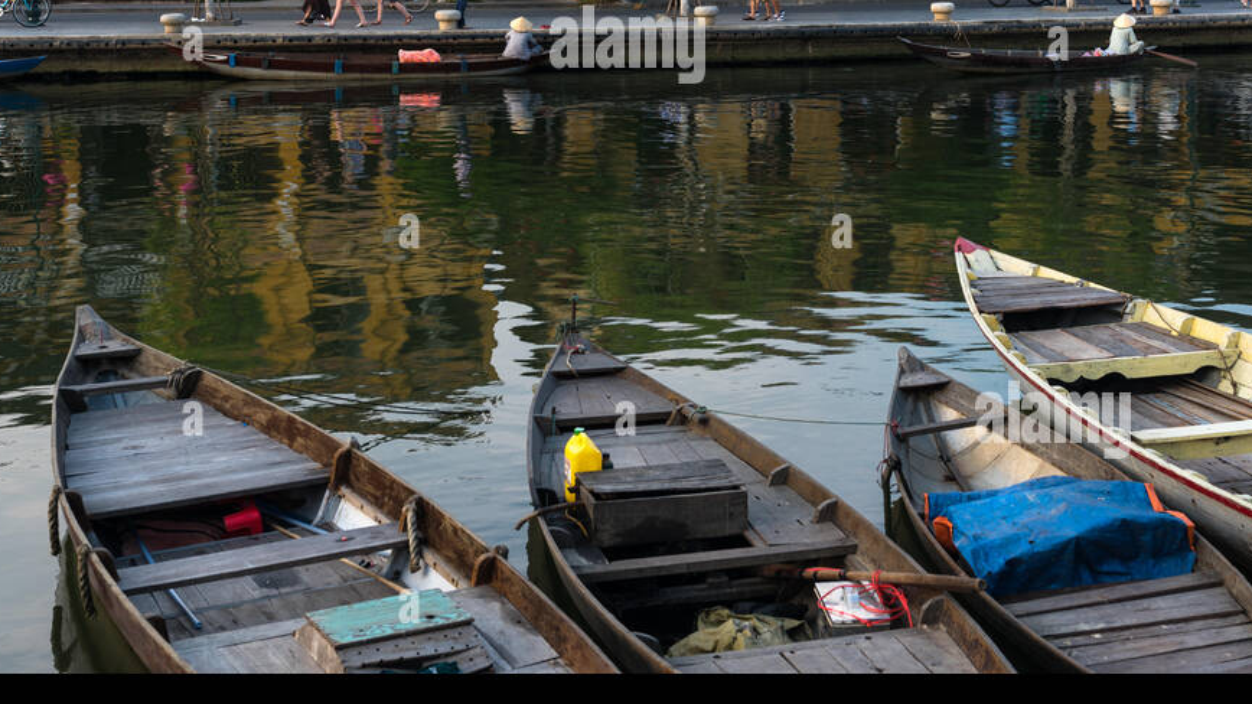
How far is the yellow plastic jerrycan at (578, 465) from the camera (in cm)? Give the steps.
Endpoints: (575, 431), (574, 501)
True span ≈ 35.7 cm
Apparent span = √((575 - 574)² + (501 - 431)²) = 70 px
Focal length ≈ 1690 px
Depth = focal length × true span / apparent span = 1690 × 35.7 / 70 = 861.9 cm
